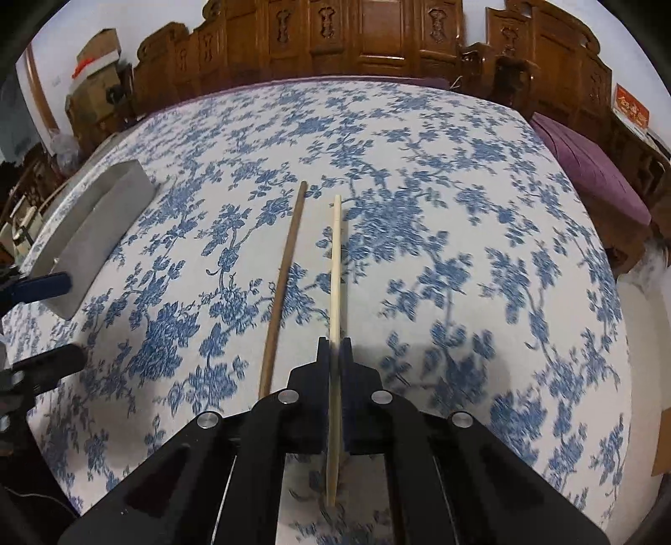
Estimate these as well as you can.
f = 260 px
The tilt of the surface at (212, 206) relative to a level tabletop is 0 deg.
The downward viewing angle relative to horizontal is 55 deg.
